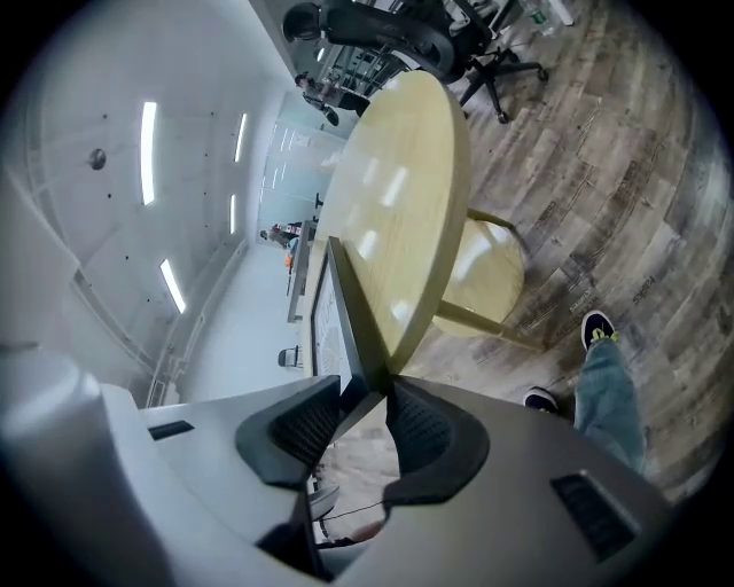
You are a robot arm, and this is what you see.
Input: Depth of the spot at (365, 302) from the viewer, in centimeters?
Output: 14.3 centimeters or so.
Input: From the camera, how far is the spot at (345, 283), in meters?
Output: 0.159 meters from the camera.
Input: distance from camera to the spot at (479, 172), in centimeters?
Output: The depth is 86.2 centimeters.
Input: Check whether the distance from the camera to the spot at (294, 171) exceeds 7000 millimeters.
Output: No
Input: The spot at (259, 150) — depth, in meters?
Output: Around 3.984 meters.
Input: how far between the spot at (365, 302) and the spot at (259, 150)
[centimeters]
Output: About 659.9 centimeters apart.
